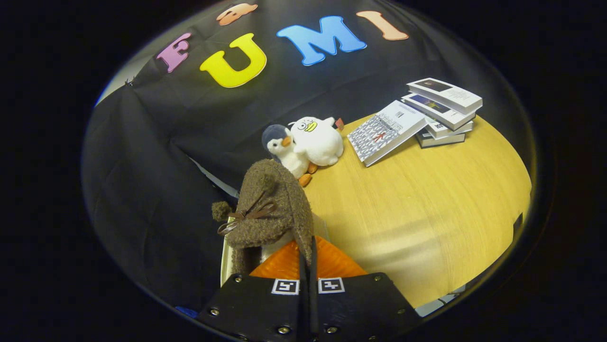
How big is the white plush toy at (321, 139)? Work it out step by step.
Real size ≈ 15.4 cm
Endpoints: (295, 145), (341, 136)
Size in the image = √((341 − 295)² + (145 − 136)²) = 47 px
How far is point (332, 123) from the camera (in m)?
0.517
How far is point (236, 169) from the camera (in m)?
0.919
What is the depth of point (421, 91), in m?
0.348
